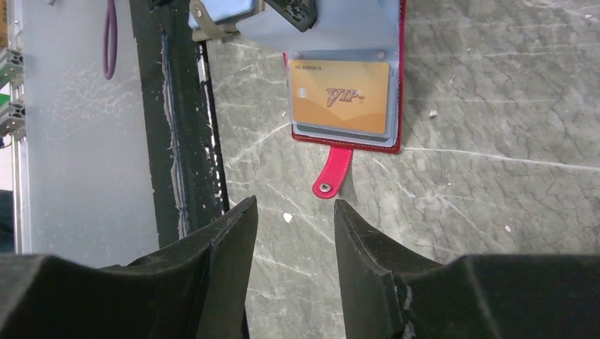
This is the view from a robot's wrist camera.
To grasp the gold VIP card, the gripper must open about 54 mm.
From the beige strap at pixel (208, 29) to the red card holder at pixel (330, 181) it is 223 mm.
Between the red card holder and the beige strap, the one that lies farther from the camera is the beige strap.
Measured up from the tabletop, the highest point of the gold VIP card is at 39 mm.
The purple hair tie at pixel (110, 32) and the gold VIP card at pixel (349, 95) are 430 mm apart.
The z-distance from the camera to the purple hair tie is 469 mm.
